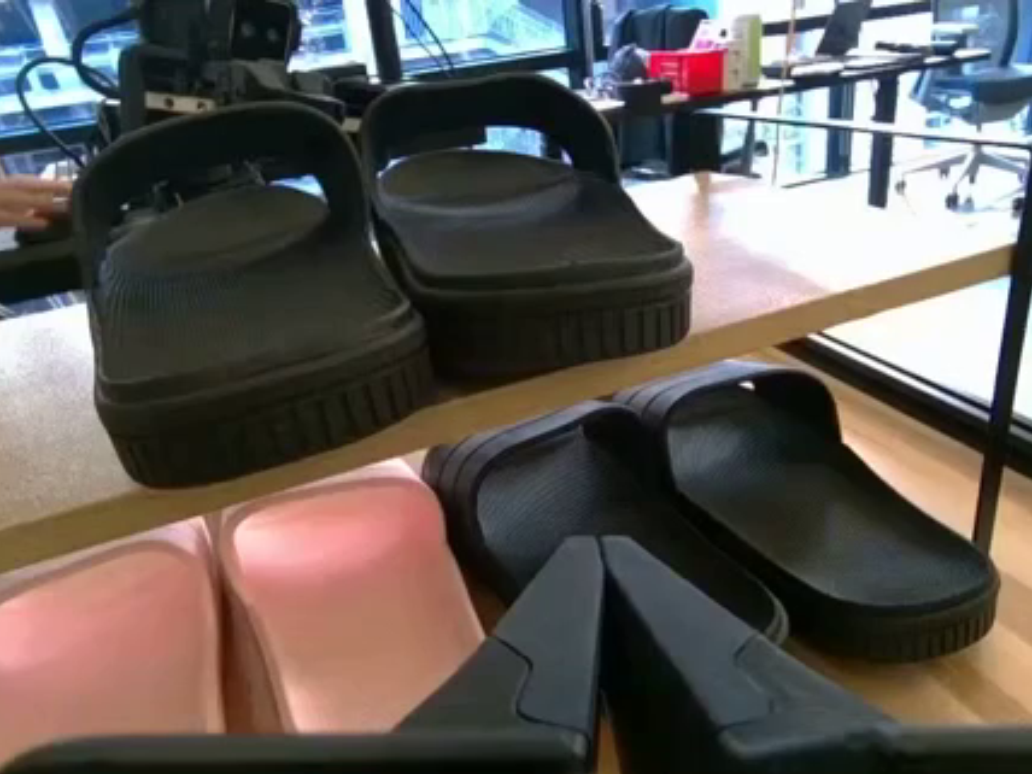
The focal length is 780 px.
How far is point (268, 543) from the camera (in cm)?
36.8
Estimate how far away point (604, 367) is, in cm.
22.3
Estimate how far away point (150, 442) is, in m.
0.19
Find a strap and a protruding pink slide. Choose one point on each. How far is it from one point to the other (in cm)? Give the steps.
Strap: at (524, 100), depth: about 30.5 cm
Protruding pink slide: at (362, 630), depth: about 33.6 cm
Offset across the image: about 22.6 cm
Depth offset = 33.6 - 30.5 = 3.1 cm
Total distance = sqrt(offset across the image^2 + depth offset^2) = sqrt(22.6^2 + 3.1^2) = 22.8 cm
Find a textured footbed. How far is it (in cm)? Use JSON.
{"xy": [560, 490], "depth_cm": 39.1}
